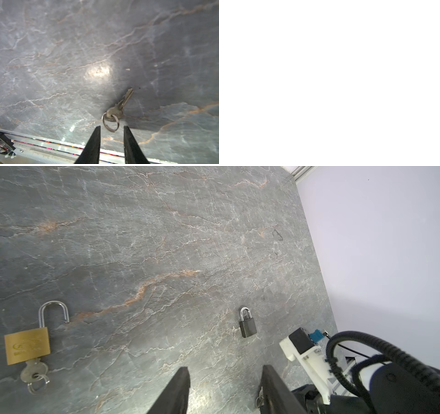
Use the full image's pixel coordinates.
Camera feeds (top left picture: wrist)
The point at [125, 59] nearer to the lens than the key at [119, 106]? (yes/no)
Yes
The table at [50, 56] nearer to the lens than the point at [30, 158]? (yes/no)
Yes
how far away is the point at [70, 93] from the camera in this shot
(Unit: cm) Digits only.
10.0
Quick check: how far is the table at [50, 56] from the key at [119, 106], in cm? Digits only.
7.5
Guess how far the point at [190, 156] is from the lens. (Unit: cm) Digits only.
9.9
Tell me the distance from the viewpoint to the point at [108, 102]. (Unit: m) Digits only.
0.091
